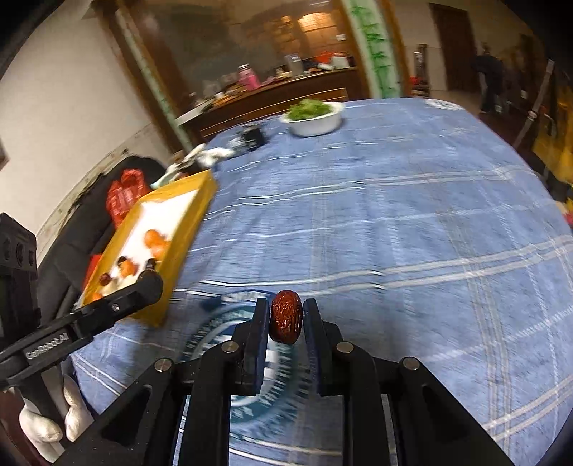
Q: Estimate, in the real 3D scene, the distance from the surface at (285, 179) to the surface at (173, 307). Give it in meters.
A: About 0.26 m, straight-line.
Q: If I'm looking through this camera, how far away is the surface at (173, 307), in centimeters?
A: Roughly 25 cm from the viewpoint.
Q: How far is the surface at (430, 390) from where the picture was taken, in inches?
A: Maybe 2 in.
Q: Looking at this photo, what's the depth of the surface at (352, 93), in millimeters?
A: It's roughly 939 mm from the lens.
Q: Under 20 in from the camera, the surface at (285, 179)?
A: Yes.
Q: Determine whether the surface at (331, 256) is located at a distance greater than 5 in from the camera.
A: Yes.
